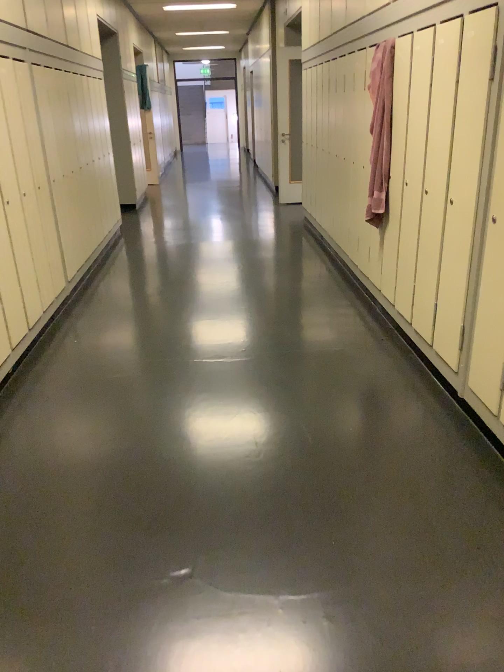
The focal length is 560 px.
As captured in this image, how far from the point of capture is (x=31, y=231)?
357 cm

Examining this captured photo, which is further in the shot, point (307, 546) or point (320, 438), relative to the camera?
point (320, 438)

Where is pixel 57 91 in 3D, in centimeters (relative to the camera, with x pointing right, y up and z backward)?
(-156, 191, -450)

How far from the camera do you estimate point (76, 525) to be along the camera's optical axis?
6.89 feet

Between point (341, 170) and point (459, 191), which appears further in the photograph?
point (341, 170)

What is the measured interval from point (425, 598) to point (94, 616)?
3.35 ft

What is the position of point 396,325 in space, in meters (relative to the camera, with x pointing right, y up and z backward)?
(0.96, 0.02, -3.67)

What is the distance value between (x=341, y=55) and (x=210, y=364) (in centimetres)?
290

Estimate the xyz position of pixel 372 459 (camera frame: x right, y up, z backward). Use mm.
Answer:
(523, -562, -2400)

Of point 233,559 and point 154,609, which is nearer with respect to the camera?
point 154,609

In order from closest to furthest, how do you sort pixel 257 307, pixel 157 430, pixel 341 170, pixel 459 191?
pixel 459 191, pixel 157 430, pixel 257 307, pixel 341 170

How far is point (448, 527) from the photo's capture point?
2010 millimetres

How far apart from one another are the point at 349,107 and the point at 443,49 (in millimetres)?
1870

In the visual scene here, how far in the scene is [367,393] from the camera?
2.93 metres

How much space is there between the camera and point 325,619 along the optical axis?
167cm

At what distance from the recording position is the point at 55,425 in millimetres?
2758

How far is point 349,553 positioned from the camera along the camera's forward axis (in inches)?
75.0

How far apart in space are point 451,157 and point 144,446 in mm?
1941

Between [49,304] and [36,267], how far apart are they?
39 centimetres

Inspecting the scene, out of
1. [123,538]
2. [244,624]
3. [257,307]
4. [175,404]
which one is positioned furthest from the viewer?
[257,307]

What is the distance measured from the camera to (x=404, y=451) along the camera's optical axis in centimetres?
244

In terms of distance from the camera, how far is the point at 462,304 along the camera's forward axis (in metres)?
2.53

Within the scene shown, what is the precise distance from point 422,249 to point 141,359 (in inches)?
69.5
